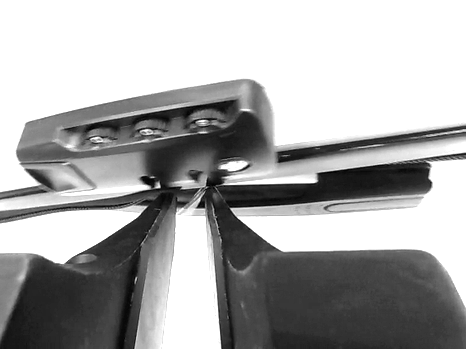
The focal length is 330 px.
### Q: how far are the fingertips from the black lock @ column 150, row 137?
57 millimetres

